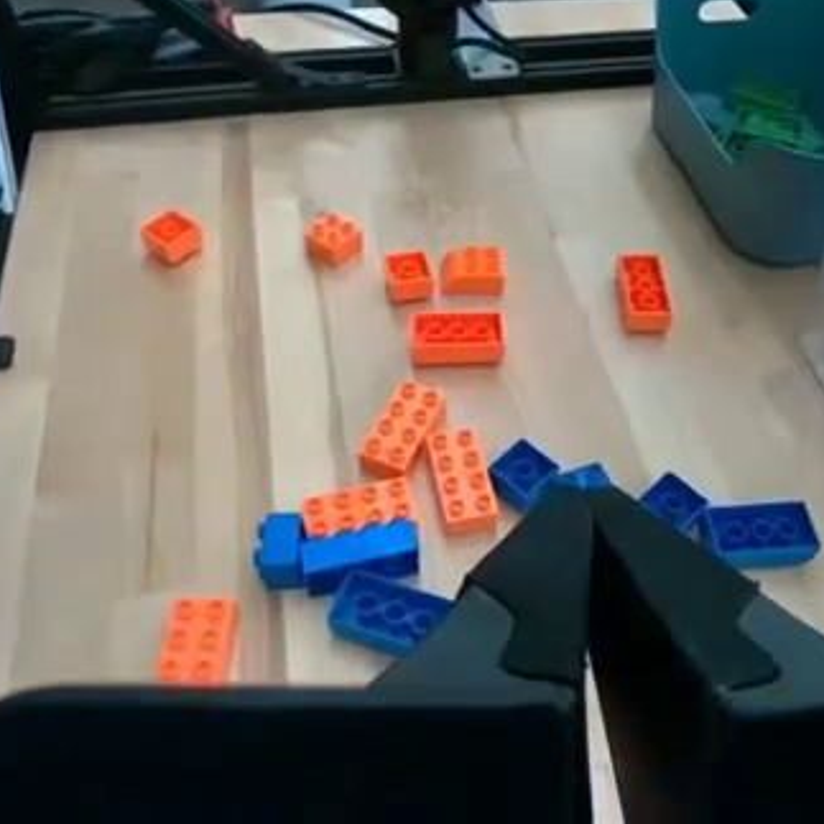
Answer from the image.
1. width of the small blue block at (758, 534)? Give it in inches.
1.5 in.
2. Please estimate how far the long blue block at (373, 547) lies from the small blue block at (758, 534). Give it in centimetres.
22.4 cm.
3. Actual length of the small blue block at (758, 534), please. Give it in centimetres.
6.7 cm.
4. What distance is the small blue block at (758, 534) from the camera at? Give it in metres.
0.491 m.
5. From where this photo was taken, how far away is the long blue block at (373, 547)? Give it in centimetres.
45.6 cm.
